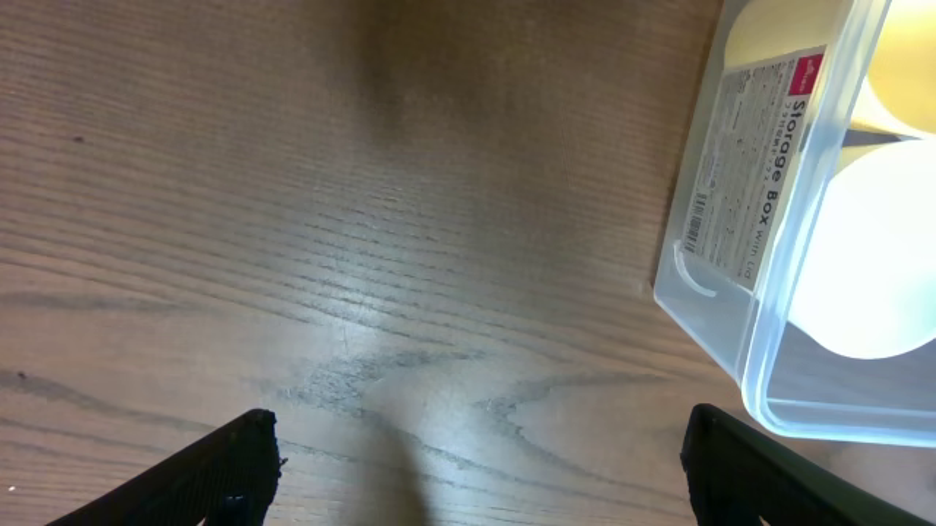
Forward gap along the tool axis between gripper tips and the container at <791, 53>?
0.102 meters.

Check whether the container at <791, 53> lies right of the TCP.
yes

